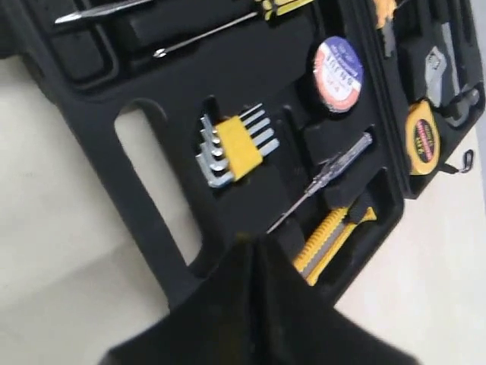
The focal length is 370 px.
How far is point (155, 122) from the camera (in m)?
0.189
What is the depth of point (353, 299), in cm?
32.7
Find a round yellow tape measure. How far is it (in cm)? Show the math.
Position in the image: (422, 132)
Endpoints: (421, 101), (424, 174)
Apparent span = √((424 - 421)² + (174 - 101)²) = 73 px
Physical span ≈ 6.8 cm
Depth = focal length · physical span / apparent span = 370 · 6.8 / 73 = 34.5 cm
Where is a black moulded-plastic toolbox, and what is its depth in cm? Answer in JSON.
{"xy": [95, 68], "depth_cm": 17.5}
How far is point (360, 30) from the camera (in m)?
0.277
